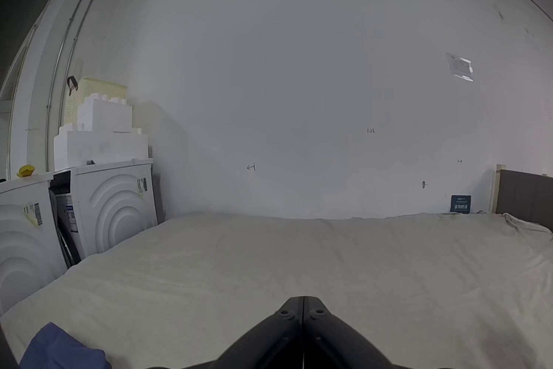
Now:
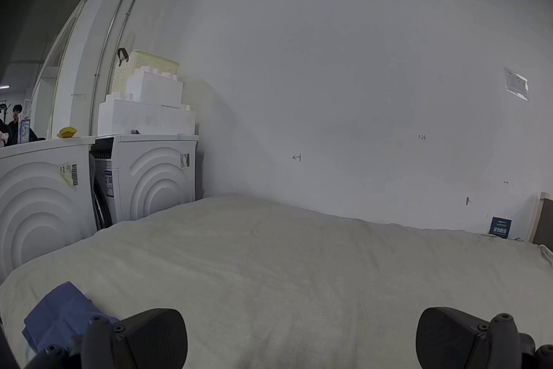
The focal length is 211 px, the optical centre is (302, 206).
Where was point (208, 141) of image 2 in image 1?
[162, 162]
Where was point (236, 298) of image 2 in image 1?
[210, 313]
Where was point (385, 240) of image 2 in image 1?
[347, 235]
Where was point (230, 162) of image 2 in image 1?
[187, 180]
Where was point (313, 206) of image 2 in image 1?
[274, 212]
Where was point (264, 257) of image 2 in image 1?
[231, 269]
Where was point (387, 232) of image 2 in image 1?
[349, 226]
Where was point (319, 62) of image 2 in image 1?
[263, 71]
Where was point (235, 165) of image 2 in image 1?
[192, 183]
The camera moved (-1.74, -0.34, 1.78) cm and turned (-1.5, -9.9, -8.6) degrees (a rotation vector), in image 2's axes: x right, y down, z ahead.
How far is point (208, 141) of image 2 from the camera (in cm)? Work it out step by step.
Same point in image 1: (162, 162)
Lens distortion: too large to triangulate
Estimated depth ≈ 121.5 cm
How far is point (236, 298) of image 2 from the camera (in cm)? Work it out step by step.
Same point in image 1: (210, 313)
Lens distortion: too large to triangulate
Estimated depth ≈ 38.1 cm
